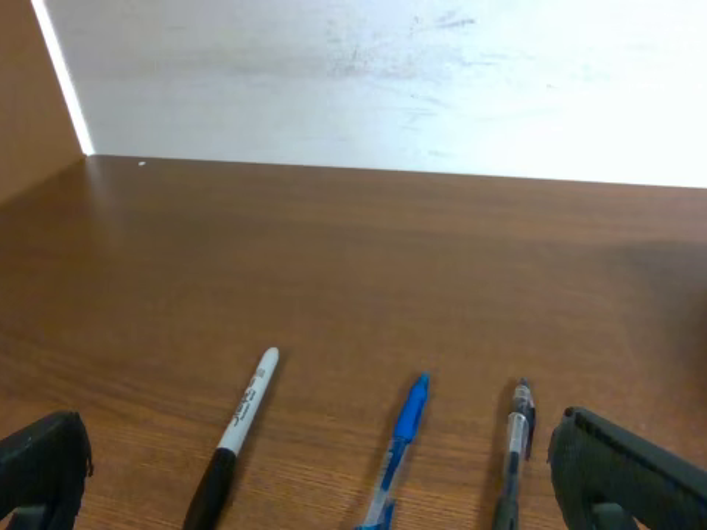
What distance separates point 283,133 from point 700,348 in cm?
49.2

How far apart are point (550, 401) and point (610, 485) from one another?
238 mm

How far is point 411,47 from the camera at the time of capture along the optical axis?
0.536 m

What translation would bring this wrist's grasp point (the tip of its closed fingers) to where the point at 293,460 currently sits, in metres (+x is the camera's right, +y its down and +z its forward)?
(-0.028, 0.075, 0.170)

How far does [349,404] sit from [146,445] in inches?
4.83

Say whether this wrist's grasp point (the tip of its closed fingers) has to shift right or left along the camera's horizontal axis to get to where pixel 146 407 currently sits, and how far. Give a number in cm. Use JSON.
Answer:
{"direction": "left", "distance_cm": 12.6}

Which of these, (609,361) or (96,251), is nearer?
(609,361)

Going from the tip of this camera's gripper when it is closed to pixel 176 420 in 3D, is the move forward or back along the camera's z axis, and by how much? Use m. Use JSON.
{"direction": "forward", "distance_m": 0.192}

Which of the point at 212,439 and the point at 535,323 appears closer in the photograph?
the point at 212,439

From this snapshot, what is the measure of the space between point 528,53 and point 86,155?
2.020 ft

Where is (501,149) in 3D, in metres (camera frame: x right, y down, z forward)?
(0.175, -0.138, 0.579)

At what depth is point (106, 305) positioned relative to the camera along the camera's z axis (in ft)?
1.263

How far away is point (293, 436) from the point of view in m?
0.278

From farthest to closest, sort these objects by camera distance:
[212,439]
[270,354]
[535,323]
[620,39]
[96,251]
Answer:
[620,39] > [96,251] > [535,323] > [270,354] > [212,439]

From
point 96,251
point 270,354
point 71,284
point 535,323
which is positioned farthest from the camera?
point 96,251

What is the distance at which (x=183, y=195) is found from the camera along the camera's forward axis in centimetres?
56.8

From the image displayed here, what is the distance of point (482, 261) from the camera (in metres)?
0.434

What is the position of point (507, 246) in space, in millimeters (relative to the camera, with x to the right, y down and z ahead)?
(143, -17, 456)

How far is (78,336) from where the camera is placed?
13.90 inches

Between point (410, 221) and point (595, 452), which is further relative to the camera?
point (410, 221)

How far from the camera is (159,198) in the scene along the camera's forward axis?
0.566 m

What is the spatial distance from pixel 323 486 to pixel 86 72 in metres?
0.637

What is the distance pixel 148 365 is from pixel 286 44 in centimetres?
40.9

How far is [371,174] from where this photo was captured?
0.608 metres

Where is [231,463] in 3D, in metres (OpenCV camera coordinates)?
(-0.067, 0.109, 0.258)

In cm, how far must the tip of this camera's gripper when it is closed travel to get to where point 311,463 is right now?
18.5

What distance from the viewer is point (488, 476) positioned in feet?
0.841
